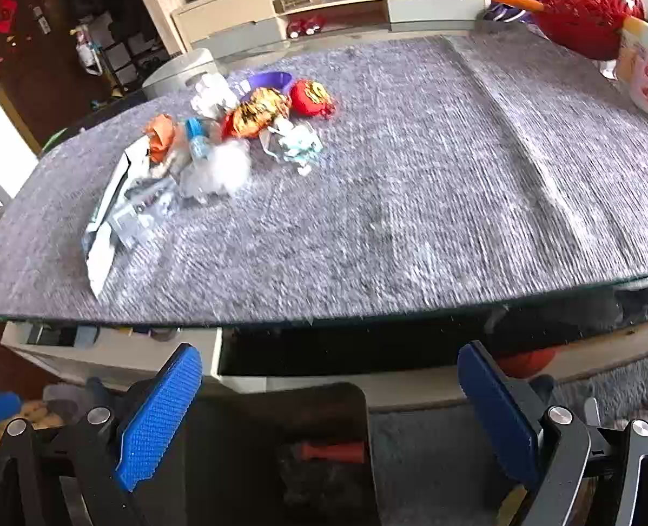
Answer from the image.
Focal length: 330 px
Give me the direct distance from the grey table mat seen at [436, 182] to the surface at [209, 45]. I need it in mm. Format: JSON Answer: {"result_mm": 1611}
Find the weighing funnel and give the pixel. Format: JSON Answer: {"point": null}
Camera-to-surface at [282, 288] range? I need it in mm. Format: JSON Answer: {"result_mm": 186}
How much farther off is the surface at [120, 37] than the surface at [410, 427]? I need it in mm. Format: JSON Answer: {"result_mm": 987}
